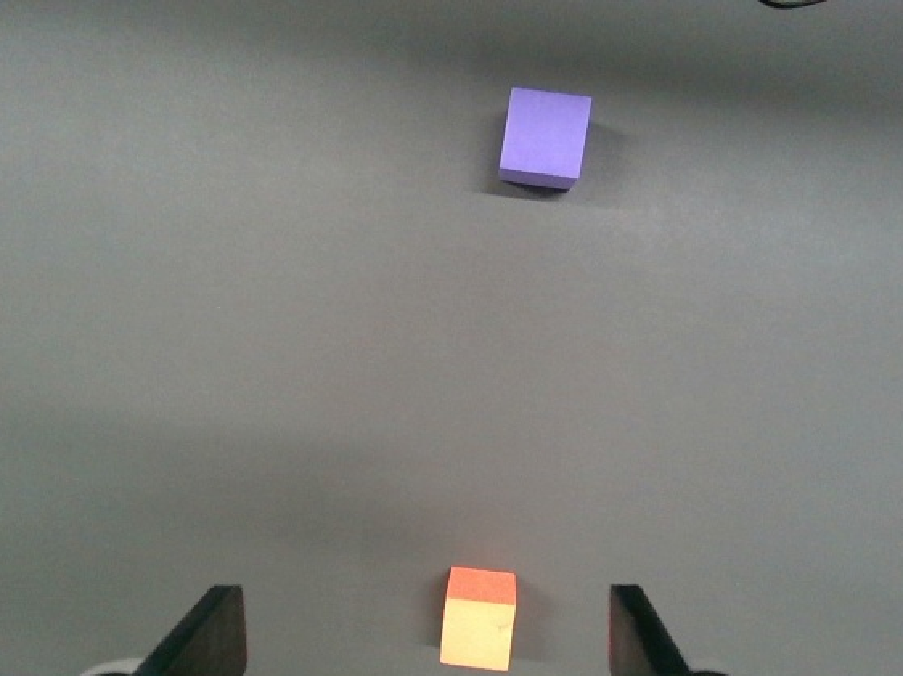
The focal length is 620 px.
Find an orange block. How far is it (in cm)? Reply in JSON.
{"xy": [479, 617], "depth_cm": 53.4}
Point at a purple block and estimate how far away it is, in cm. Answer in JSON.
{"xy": [547, 135], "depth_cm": 47.2}
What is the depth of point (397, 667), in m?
0.61
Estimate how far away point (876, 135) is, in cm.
50.5
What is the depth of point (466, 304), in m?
0.55
